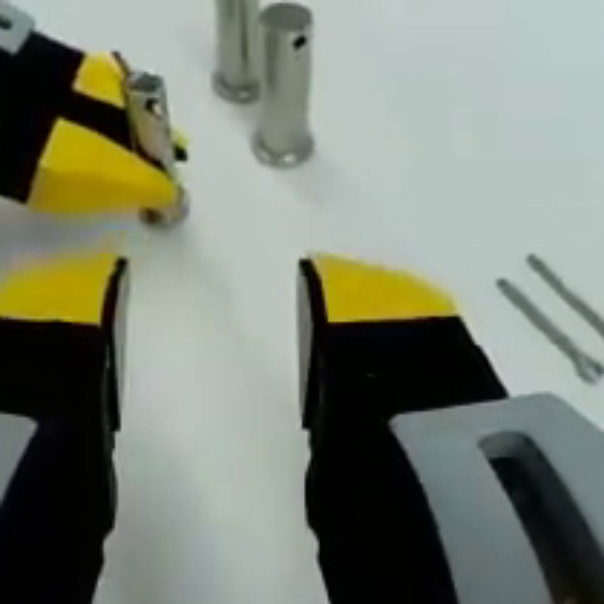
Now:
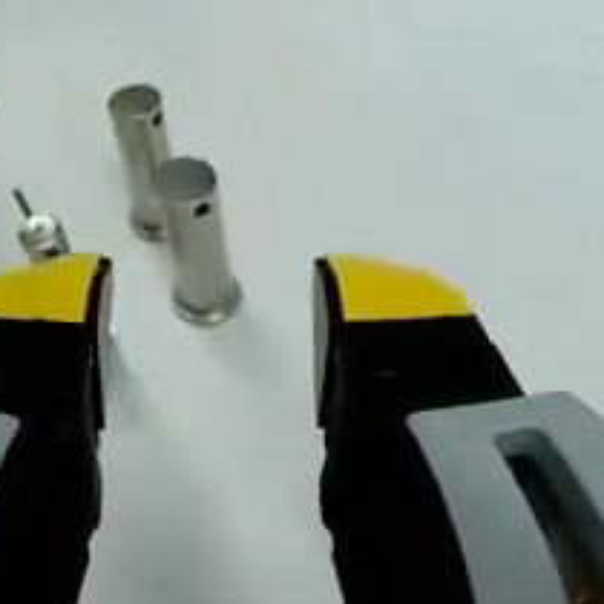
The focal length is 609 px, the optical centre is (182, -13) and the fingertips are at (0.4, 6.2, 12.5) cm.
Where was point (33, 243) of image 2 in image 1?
[136, 91]
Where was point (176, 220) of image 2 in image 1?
[275, 53]
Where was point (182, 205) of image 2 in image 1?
[283, 37]
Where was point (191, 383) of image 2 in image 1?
[270, 216]
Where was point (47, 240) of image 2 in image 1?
[149, 90]
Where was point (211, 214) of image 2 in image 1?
[305, 48]
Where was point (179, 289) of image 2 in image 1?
[261, 134]
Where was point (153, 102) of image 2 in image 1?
out of view
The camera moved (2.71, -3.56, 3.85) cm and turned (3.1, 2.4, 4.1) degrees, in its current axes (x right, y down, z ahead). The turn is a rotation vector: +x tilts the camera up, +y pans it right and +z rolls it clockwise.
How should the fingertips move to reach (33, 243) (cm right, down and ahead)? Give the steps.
Same point in image 1: (136, 91)
Lens distortion: too large to triangulate
Estimated depth: about 15.6 cm
Right of the camera: about -4.2 cm
Down from the camera: about 7.2 cm
From the fingertips = (right, down, depth) - fingertips = (-4.2, 7.2, 15.6) - (0.4, 6.2, 12.5) = (-4.6, 1.0, 3.1) cm
If I closed now, would that point be between the fingertips? no
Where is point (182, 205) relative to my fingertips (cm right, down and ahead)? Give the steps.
Same point in image 1: (283, 37)
Lens distortion: small
Without the rotation = (283, 37) rotated by (-3.1, -2.4, -4.1) degrees = (262, 63)
Shift in y = 63 - 205 = -142 px
Pixels from centre = 63 - (-13) = 76 px
Depth = (focal length * move down - pixels from centre * move ahead) / shift = (609 * (-3.56) - 76 * 3.85) / (-142) = (-2168.04 - 292.6) / (-142) = -2460.64 / (-142) = 17.3 cm
Right of the camera: about 0.0 cm
Down from the camera: about 6.5 cm
From the fingertips = (right, down, depth) - fingertips = (0.0, 6.5, 17.3) - (0.4, 6.2, 12.5) = (-0.4, 0.3, 4.8) cm
If I closed now, would that point be between the fingertips? no
